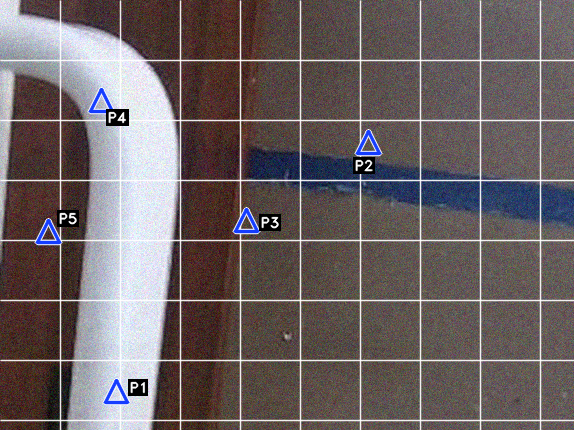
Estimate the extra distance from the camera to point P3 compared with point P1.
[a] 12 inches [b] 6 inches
b

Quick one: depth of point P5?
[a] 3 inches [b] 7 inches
b

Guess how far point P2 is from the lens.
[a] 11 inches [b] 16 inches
a

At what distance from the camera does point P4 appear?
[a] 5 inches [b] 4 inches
a

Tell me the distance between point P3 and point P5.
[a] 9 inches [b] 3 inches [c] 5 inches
c

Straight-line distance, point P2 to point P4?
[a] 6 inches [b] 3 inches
a

